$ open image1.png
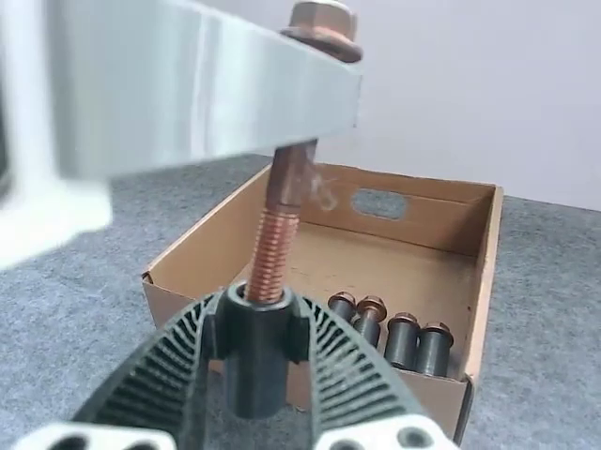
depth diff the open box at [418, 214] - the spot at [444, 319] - 0.060 m
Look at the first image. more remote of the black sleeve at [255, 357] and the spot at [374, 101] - the spot at [374, 101]
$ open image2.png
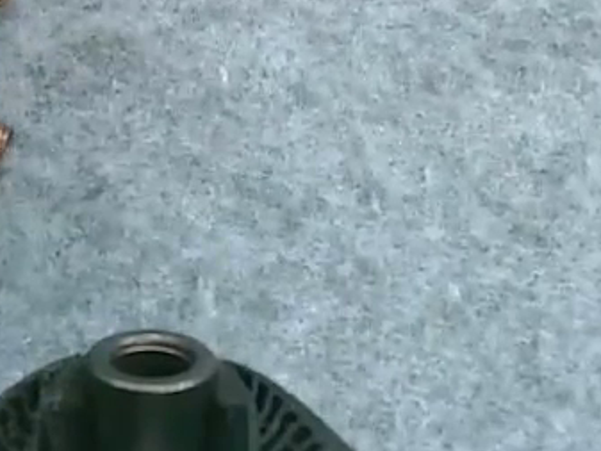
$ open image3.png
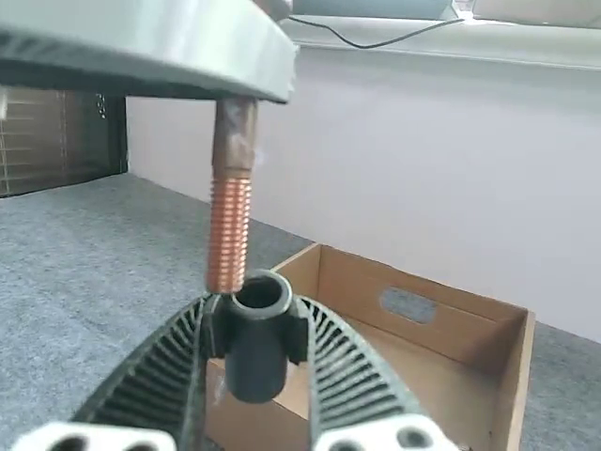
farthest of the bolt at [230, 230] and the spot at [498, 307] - the spot at [498, 307]
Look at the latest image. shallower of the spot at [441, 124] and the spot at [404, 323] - the spot at [404, 323]
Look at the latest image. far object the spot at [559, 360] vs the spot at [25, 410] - the spot at [559, 360]
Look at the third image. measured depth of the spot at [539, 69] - 0.377 m
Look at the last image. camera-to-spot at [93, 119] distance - 0.682 m
